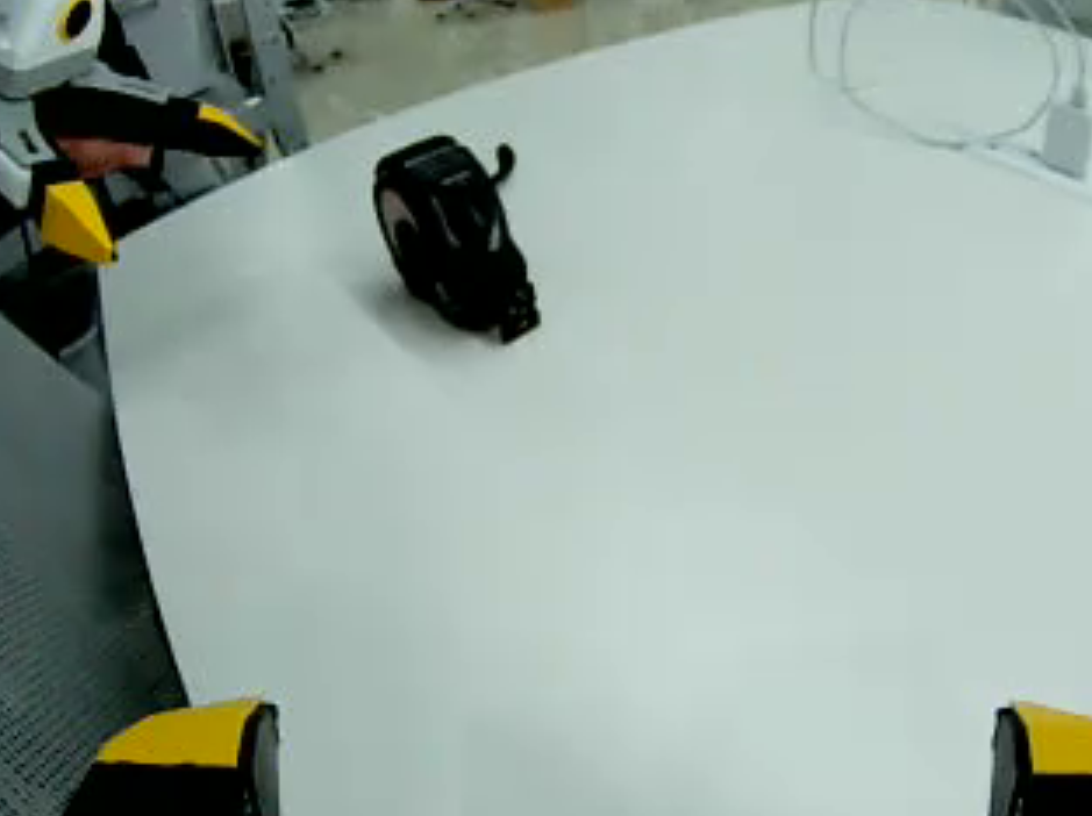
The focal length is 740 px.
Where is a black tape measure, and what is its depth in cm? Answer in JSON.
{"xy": [437, 207], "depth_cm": 33.4}
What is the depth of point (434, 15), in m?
4.150
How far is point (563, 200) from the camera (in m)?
0.465
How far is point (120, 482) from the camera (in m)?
0.322
